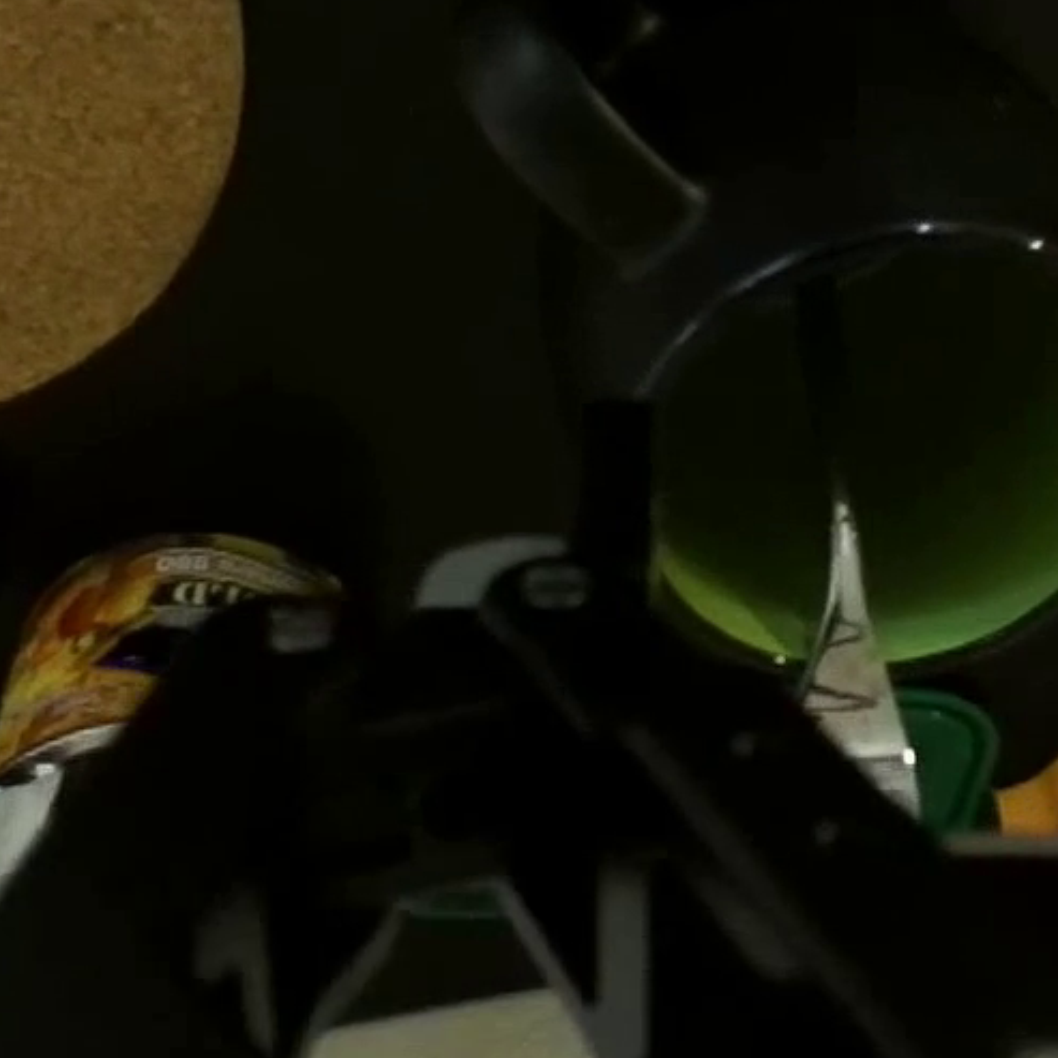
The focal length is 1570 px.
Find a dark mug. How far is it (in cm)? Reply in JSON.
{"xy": [780, 144], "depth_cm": 24.7}
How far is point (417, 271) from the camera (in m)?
0.340
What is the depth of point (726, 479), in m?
0.265
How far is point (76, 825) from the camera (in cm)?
9.4
